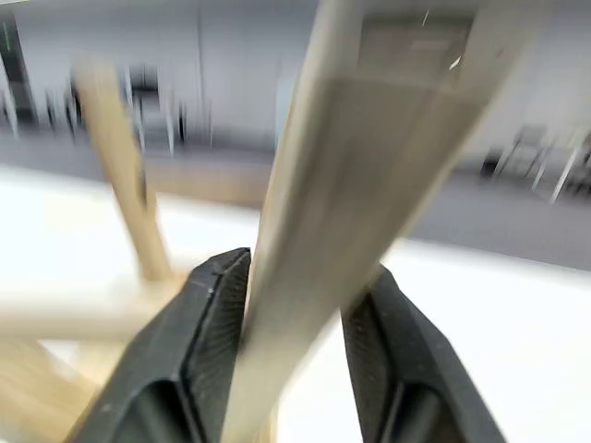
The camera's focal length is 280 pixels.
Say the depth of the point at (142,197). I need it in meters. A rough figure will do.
0.21 meters
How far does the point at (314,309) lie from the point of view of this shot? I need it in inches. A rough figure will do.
3 inches
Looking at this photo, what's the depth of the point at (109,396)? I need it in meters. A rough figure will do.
0.06 meters
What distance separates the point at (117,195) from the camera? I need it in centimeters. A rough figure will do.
19 centimeters
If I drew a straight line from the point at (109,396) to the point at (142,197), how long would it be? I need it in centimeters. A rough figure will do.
18 centimeters
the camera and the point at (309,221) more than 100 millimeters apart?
No
